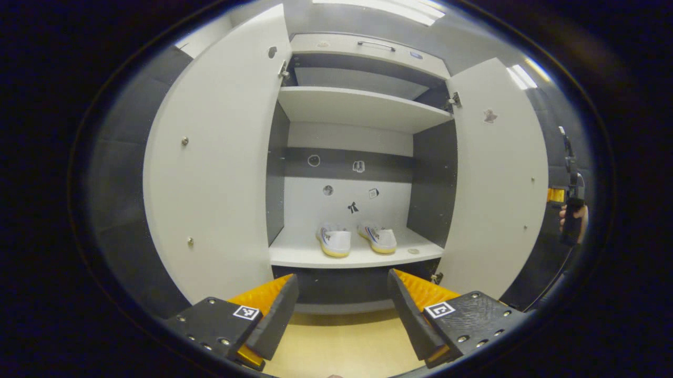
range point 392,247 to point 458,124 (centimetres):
41.6
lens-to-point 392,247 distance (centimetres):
40.2
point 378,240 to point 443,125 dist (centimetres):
42.9
